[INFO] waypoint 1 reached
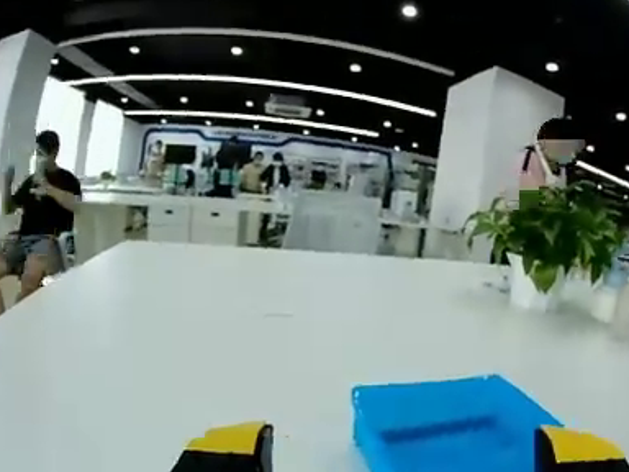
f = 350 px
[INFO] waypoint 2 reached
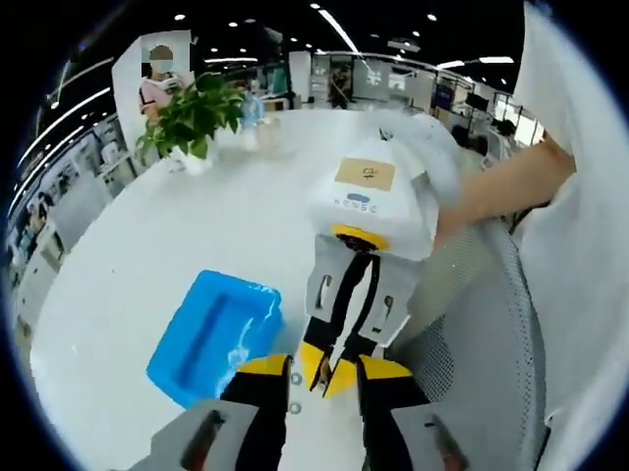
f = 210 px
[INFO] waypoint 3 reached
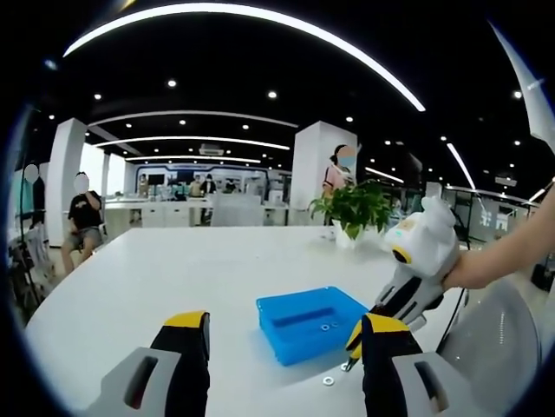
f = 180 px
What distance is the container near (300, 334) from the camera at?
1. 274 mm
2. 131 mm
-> 1
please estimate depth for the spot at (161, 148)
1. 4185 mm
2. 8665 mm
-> 1
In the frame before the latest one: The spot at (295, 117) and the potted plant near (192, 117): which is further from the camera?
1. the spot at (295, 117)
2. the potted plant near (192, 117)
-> 1
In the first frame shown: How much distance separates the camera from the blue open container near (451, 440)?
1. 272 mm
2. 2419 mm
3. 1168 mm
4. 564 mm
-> 1
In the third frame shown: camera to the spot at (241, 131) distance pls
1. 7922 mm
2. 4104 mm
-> 2
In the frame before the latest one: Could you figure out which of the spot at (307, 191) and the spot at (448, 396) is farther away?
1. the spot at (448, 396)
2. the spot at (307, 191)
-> 2
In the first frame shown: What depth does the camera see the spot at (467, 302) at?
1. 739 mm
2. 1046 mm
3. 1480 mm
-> 1
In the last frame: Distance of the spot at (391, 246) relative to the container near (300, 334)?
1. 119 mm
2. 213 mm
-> 2
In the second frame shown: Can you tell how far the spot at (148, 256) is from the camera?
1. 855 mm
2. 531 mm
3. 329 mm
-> 3
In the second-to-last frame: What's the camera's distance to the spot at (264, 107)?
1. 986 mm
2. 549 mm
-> 2
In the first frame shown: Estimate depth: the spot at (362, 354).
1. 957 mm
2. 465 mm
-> 2
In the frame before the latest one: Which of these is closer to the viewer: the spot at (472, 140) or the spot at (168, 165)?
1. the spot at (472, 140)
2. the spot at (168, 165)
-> 2
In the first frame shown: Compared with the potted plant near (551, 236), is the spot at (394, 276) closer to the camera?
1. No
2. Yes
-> 1
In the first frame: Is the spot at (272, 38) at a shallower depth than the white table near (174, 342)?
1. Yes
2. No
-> 2
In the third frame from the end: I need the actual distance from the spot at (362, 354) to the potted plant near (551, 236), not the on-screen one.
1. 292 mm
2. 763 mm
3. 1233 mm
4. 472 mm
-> 4
